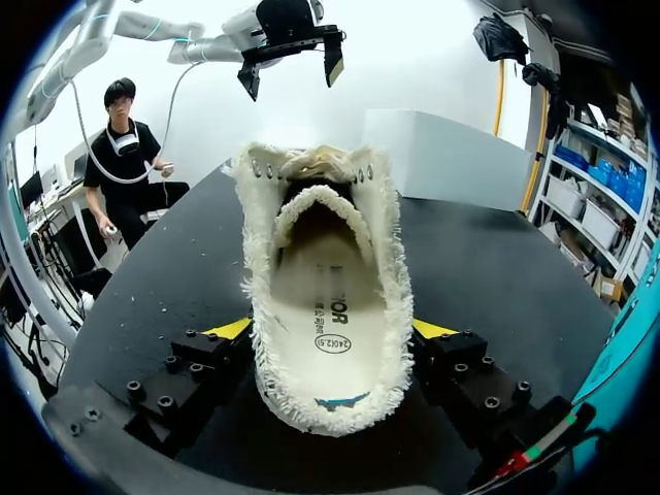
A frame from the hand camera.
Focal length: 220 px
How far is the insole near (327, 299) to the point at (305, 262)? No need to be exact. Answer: 0.03 metres.
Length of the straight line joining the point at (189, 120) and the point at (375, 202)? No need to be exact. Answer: 1.74 metres.
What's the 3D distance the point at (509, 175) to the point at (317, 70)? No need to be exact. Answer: 1.38 metres.
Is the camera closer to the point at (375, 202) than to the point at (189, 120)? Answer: Yes.
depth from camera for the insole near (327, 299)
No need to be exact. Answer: 0.12 metres.
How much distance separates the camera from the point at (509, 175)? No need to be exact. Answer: 0.30 metres.
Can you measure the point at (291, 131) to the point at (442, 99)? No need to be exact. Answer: 1.19 metres.
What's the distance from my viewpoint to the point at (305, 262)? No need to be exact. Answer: 0.14 metres.
